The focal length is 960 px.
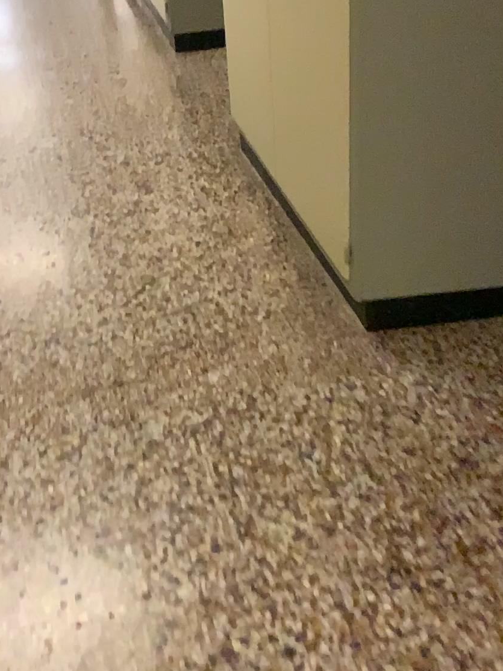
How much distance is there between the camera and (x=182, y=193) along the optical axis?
3183 mm

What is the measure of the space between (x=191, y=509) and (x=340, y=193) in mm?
825

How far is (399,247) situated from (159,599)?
0.99m

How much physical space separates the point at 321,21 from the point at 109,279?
97cm

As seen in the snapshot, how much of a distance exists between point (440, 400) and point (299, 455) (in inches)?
14.1

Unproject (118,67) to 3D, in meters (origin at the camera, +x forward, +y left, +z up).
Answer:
(4.35, 0.61, 1.24)

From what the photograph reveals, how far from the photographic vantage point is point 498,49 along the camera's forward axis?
80.4 inches

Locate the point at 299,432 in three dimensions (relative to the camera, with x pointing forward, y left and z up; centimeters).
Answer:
(214, -10, -21)

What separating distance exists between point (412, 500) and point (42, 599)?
0.74 meters

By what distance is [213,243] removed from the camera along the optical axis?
2.88 meters

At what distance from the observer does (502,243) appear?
90.5 inches

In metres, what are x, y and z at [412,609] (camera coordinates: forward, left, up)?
(1.73, -0.28, -0.47)

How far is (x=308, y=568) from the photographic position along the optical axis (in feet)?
5.95

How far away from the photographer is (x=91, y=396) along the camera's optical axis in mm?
2296

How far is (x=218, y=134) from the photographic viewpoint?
360cm

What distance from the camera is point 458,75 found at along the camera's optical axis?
206cm

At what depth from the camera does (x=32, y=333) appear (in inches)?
100.0
